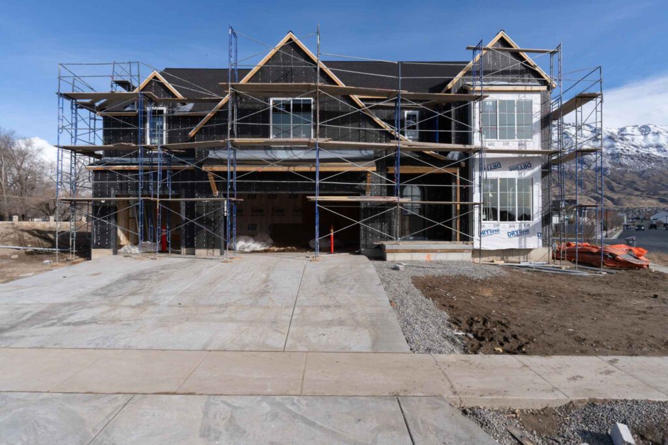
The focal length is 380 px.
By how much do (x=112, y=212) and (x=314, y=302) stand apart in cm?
1182

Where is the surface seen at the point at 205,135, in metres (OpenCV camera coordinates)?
(-5.30, -3.59, 15.81)

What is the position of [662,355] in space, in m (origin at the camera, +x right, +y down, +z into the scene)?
(5.34, 2.16, 6.25)

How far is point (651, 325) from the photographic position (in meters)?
7.71

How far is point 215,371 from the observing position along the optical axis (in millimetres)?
5523

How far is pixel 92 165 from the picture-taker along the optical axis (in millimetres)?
16516

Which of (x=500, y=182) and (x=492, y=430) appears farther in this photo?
(x=500, y=182)

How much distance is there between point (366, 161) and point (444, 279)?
5901 millimetres

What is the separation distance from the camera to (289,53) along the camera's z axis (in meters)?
16.0

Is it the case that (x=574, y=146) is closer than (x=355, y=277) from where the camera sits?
No

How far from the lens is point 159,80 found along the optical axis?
57.3 feet

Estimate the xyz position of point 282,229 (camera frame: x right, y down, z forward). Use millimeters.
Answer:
(-2751, 381, 20406)

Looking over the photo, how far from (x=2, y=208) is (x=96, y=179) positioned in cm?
3936

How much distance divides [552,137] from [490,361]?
14.2 m

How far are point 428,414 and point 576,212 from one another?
45.4ft

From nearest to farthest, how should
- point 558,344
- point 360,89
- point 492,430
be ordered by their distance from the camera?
point 492,430 < point 558,344 < point 360,89

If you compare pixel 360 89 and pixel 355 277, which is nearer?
pixel 355 277

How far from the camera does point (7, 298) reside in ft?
30.8

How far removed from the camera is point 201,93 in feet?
59.2

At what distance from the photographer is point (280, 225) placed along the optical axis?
2045 cm

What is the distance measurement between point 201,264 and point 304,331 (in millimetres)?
7306

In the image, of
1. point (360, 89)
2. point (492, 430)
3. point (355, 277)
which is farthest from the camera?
point (360, 89)

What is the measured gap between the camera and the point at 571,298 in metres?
9.98
